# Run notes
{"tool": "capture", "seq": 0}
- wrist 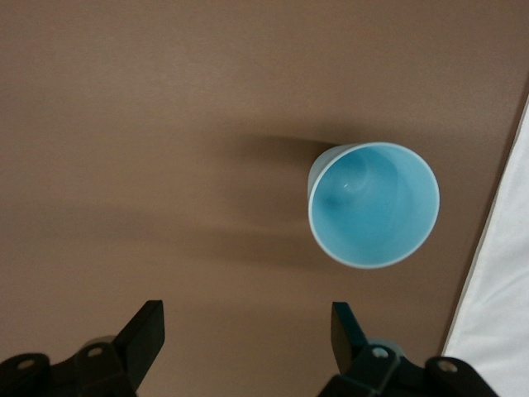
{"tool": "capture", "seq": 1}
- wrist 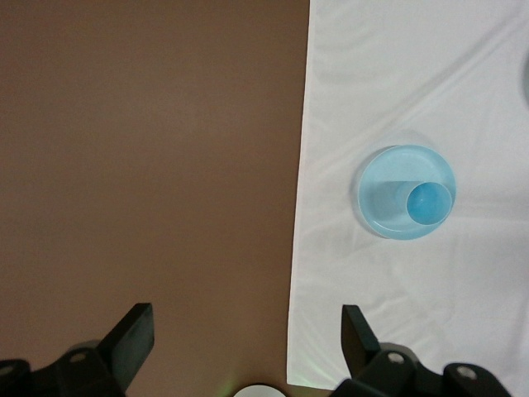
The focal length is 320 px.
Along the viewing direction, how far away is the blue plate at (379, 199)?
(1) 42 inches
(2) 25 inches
(2)
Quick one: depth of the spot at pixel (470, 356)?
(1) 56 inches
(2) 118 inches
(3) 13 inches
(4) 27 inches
(4)
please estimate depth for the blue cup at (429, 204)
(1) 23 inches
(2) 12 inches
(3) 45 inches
(1)
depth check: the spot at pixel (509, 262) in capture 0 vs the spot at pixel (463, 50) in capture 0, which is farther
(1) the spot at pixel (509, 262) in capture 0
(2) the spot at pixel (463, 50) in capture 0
(1)
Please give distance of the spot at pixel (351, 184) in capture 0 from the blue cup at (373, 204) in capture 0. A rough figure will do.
1 inch
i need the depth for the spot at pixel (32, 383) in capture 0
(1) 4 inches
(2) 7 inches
(1)
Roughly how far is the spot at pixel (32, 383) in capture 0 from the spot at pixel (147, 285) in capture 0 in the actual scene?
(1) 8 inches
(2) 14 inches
(1)
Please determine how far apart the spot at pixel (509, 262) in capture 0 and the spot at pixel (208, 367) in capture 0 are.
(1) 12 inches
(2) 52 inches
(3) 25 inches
(1)
